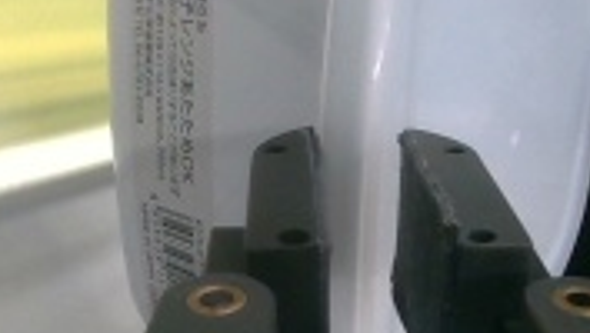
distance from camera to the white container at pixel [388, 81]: 5 inches
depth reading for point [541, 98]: 7 inches
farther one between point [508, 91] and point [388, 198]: Point [508, 91]
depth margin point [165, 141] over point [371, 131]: 2 inches
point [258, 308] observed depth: 3 inches
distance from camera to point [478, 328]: 3 inches
